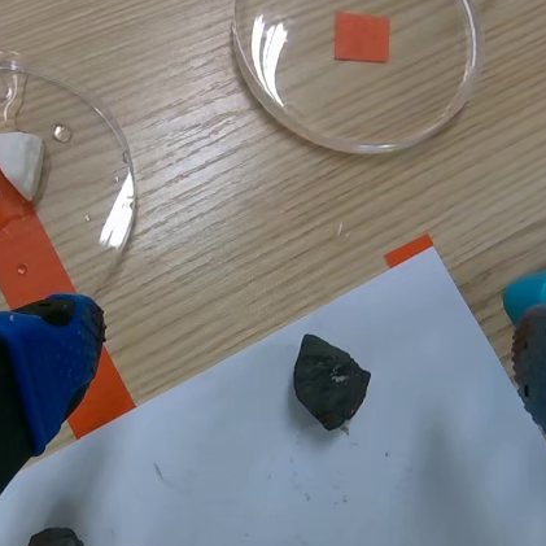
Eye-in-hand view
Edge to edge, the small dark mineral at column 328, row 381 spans 0.9 inches.
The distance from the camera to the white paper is 6.2 inches.
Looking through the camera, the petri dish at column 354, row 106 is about 7.3 inches away.
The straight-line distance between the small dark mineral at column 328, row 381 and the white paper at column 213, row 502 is 2.0 inches.
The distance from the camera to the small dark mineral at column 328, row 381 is 6.0 inches.
